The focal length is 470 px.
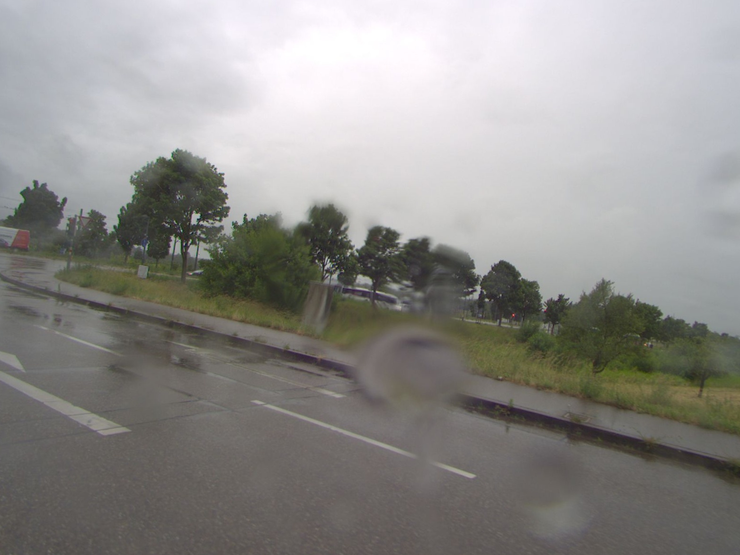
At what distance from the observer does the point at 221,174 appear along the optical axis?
37.5 metres

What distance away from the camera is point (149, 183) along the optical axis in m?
34.3

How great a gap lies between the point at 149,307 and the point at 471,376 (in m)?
10.6

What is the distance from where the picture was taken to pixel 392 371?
354 inches

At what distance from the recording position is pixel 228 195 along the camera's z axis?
3613 cm

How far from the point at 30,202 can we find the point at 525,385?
69.7m

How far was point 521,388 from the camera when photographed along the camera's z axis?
30.1ft

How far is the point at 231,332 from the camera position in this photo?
11.7 m

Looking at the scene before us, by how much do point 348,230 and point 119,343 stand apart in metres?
40.1

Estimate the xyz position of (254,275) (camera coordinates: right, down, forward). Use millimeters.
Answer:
(-7538, -118, 31015)

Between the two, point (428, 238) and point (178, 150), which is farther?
point (428, 238)

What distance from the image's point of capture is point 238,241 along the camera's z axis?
31.4 m

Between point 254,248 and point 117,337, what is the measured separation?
2161cm

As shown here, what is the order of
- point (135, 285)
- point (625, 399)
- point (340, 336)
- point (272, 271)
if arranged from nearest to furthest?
point (625, 399) < point (340, 336) < point (135, 285) < point (272, 271)

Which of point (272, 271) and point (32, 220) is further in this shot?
point (32, 220)

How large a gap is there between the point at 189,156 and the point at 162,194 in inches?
132

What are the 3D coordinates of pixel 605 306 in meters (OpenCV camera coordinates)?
(17.95, 2.09, 34.54)

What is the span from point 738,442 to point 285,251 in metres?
27.4

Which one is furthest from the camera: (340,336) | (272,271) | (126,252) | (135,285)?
(126,252)

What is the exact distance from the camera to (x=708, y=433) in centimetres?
730

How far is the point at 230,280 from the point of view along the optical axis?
29.8 metres

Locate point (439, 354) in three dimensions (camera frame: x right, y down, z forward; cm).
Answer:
(174, 186, 1157)
